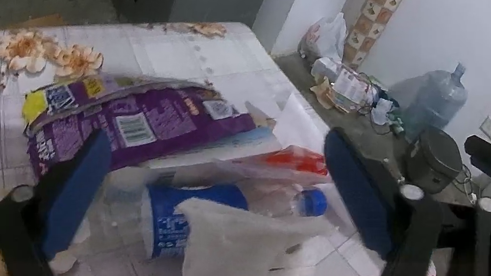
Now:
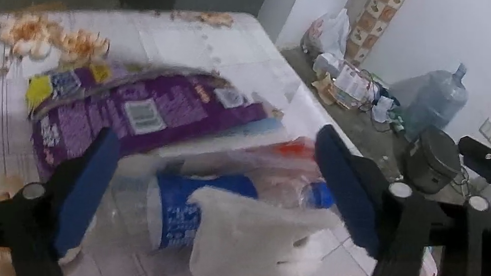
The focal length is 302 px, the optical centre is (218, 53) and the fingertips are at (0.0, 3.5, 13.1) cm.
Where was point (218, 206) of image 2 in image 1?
[205, 217]
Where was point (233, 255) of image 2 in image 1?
[224, 263]
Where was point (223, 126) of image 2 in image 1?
[212, 138]
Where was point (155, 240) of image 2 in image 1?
[148, 249]
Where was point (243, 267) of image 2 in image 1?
[234, 275]
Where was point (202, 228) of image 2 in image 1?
[191, 238]
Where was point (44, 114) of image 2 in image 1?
[40, 129]
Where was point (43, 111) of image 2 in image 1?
[38, 126]
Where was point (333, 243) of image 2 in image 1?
[327, 249]
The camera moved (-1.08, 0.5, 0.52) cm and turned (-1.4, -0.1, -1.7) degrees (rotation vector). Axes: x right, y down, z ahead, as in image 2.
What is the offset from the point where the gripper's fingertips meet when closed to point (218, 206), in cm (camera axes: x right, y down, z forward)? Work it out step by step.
Match in image 1: (205, 217)
Lens distortion: too large to triangulate
Depth by eye ≈ 16.1 cm
Right of the camera ≈ 0.0 cm
Down from the camera ≈ 9.0 cm
From the fingertips = (right, down, depth) − fingertips = (0.0, 9.0, 16.1) − (0.0, 3.5, 13.1) = (0.0, 5.5, 3.0) cm
Is that point where the fingertips would close? no
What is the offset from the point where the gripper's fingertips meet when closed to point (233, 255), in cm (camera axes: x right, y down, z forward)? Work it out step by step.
Match in image 1: (224, 263)
Lens distortion: too large to triangulate
Depth by eye ≈ 17.6 cm
Right of the camera ≈ 1.0 cm
Down from the camera ≈ 14.1 cm
From the fingertips = (right, down, depth) − fingertips = (1.0, 14.1, 17.6) − (0.0, 3.5, 13.1) = (1.0, 10.6, 4.5) cm
Is that point where the fingertips would close? no
